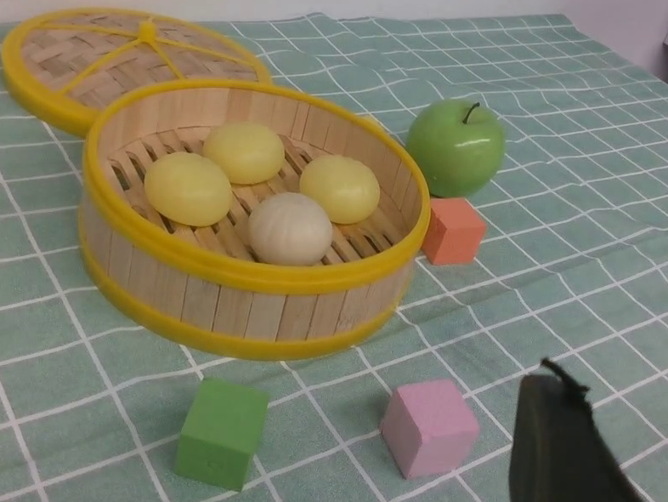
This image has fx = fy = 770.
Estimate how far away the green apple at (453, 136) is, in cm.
63.5
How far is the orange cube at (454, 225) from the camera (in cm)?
55.7
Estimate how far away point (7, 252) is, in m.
0.45
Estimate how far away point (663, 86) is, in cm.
104.1
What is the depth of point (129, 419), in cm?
38.0
